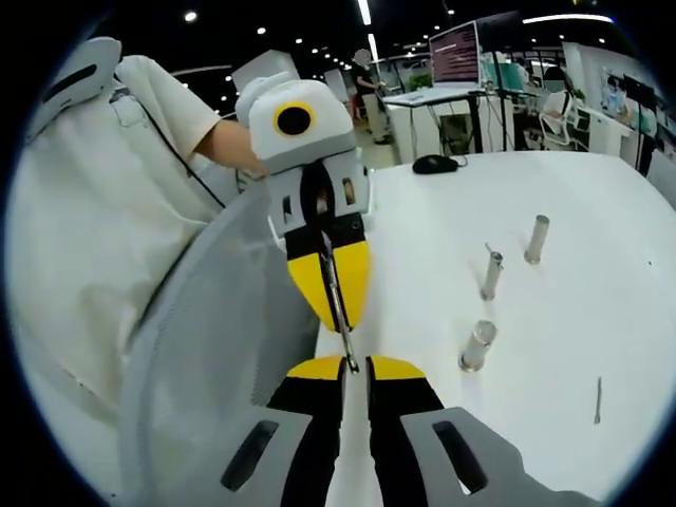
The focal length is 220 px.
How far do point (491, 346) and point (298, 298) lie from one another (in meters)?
0.261

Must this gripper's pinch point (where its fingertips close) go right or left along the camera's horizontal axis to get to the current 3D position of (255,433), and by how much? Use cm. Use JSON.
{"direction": "left", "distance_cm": 3.0}

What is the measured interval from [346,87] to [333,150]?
19.101ft

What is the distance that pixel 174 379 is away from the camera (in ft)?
0.515

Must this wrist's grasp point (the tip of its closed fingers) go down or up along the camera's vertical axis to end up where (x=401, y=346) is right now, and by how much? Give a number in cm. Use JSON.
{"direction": "down", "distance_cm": 2.9}

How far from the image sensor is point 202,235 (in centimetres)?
23.0

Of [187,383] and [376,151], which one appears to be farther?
[376,151]

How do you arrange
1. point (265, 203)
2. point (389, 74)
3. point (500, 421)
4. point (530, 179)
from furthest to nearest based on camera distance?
point (389, 74), point (530, 179), point (265, 203), point (500, 421)

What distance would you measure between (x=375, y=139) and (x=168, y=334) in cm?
401.1

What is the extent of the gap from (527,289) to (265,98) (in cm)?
31.4

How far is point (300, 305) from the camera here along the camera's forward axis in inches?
12.48

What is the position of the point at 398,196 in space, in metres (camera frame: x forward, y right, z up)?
(0.428, 0.100, 0.121)

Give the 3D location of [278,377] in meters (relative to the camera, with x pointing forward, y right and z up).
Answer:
(0.253, -0.092, -0.157)

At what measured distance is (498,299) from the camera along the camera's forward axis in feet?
0.687

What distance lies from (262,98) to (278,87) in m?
0.020

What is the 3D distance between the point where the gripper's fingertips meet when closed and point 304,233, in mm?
84

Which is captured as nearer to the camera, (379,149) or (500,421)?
(500,421)

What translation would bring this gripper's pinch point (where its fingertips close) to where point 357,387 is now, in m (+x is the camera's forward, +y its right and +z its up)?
(0.067, 0.005, -0.065)

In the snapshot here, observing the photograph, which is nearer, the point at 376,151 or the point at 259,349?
the point at 259,349

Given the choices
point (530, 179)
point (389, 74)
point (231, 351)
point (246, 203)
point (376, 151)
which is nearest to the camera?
point (231, 351)

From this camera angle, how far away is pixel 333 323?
0.117 m

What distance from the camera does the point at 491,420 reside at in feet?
0.408

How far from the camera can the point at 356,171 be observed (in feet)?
0.496

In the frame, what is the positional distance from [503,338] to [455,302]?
7.0 cm

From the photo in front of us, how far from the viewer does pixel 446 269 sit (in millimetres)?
265

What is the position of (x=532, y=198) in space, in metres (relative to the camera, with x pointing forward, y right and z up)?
(0.305, 0.347, 0.112)

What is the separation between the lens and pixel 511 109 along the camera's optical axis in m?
1.246
